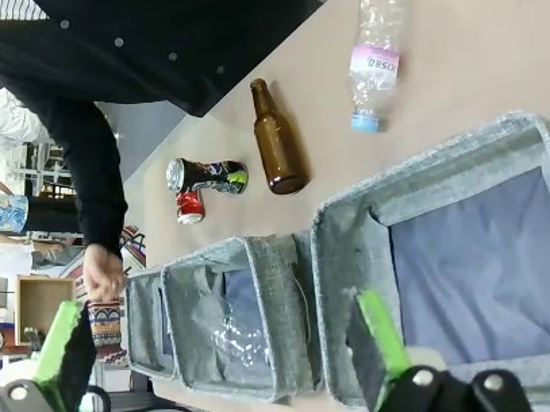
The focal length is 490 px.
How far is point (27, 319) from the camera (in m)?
2.541
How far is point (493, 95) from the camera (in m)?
0.415
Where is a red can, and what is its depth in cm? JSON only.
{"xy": [191, 210], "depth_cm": 96.2}
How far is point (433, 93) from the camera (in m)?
0.485
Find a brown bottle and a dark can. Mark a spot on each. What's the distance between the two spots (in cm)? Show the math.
Brown bottle: pixel (281, 157), depth ≈ 66.8 cm
Dark can: pixel (185, 176), depth ≈ 83.3 cm
Difference across the image ≈ 14.3 cm
Depth difference = 83.3 - 66.8 = 16.5 cm
Distance = √(difference across the image² + depth difference²) = √(14.3² + 16.5²) = 21.8 cm
